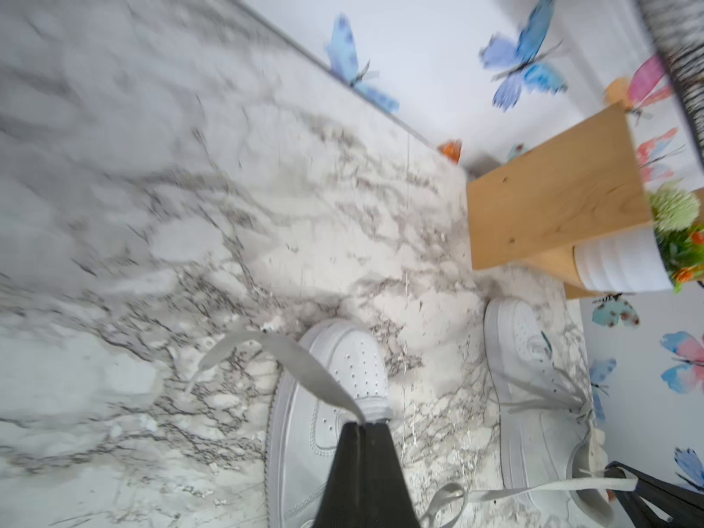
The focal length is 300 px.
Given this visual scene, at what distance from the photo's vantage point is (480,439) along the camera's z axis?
1.347 ft

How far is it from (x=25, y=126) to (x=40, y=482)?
0.719ft

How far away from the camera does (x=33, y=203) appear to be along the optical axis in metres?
0.21

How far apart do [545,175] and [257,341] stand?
42.0 cm

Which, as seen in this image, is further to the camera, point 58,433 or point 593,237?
point 593,237

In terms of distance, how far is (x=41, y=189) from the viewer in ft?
0.70

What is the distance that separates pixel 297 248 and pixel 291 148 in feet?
0.35

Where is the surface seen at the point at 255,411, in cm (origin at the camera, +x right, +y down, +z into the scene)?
(-8.3, 12.0, 25.7)

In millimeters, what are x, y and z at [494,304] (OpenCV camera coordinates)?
(229, 60, 465)

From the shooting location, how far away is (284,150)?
32.9cm

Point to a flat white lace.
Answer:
[301, 361]

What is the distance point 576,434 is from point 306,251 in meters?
0.40

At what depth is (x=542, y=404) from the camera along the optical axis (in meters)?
0.39

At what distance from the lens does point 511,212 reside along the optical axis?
43.8 centimetres

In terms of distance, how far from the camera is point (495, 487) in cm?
40.7

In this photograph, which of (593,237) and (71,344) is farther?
(593,237)

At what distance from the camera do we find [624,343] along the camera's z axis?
682mm

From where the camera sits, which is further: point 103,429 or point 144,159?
point 144,159
